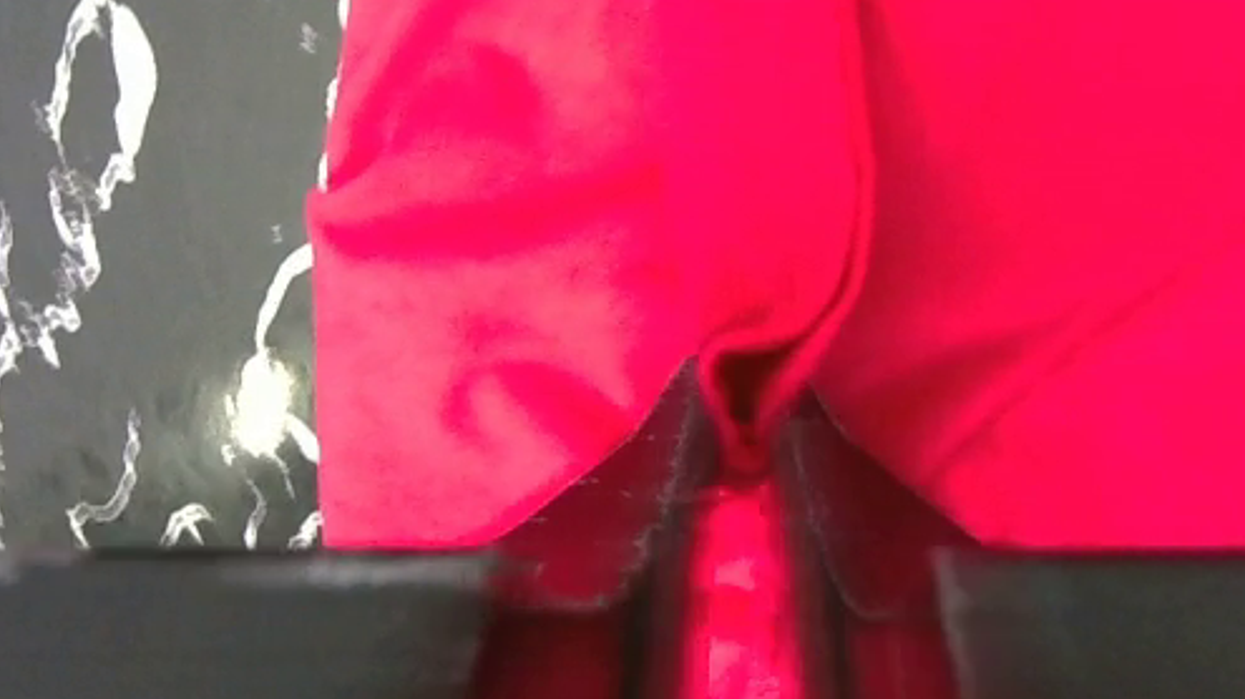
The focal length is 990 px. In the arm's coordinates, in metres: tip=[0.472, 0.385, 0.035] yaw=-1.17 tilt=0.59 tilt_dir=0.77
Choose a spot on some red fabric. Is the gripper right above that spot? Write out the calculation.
Red fabric: at (1009, 44)
Going straight down, the gripper lands at: (737, 382)
Offset right in the image: about 0.037 m
Offset up in the image: about 0.051 m
Image right, in the arm's axes = (cos(yaw), sin(yaw)) = (cos(-1.17), sin(-1.17)) = (0.390, -0.921)
Image up, in the arm's axes = (-sin(yaw), cos(yaw)) = (0.921, 0.390)
Move = offset right * image right + offset up * image up = 0.037 * (0.390, -0.921) + 0.051 * (0.921, 0.390) = (0.061, -0.014) m
Goal = tip + move = (0.472, 0.385) + (0.061, -0.014) = (0.533, 0.371) m
Length of the move = sqrt(0.061^2 + (-0.014)^2) = 0.063 m
Lined up (within 0.02 m)? 0.063 >= 0.02, so no
